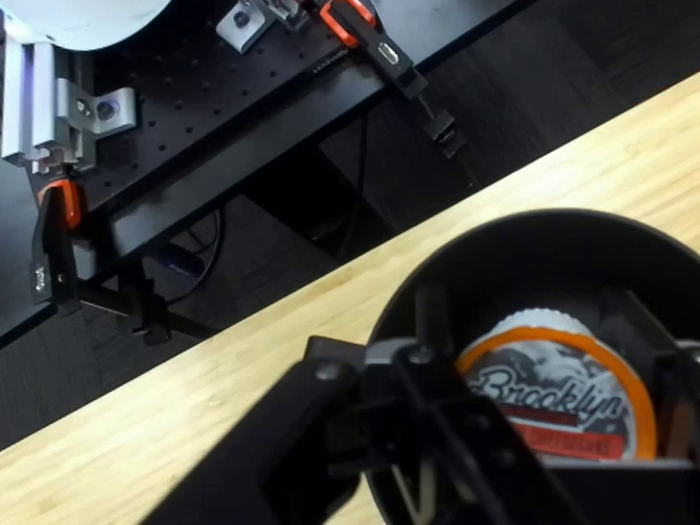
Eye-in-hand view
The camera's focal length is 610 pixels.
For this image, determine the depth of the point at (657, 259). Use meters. About 0.191 meters from the camera.
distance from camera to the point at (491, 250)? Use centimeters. About 21.4 centimeters.
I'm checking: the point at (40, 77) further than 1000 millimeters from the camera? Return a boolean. False
